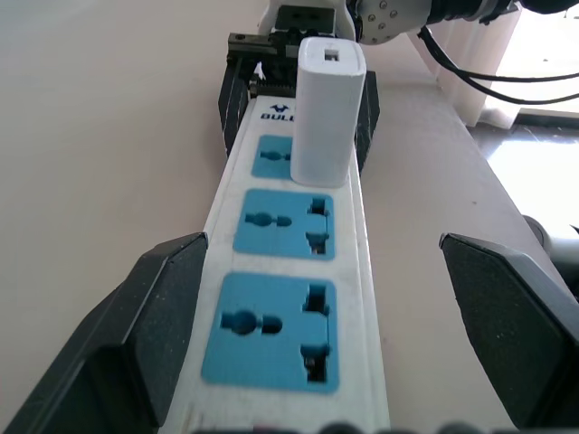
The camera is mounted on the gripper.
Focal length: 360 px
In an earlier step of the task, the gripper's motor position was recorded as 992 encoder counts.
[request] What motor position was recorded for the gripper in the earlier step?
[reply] The recorded motor position of the gripper was 992 encoder counts.
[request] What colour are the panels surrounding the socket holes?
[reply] The panels surrounding the socket holes are blue.
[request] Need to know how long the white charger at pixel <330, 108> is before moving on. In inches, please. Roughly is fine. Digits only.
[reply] 2
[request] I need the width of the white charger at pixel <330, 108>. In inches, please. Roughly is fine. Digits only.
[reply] 1
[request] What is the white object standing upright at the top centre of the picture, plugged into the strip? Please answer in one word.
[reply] Charger
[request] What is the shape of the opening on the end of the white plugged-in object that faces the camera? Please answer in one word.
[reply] Rectangular
